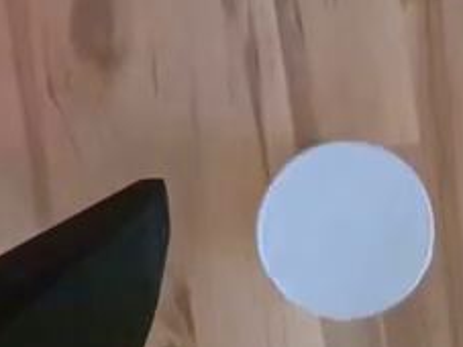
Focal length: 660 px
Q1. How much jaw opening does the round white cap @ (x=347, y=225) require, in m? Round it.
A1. 0.04 m

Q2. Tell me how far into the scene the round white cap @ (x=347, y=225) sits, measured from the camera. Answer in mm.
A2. 165 mm

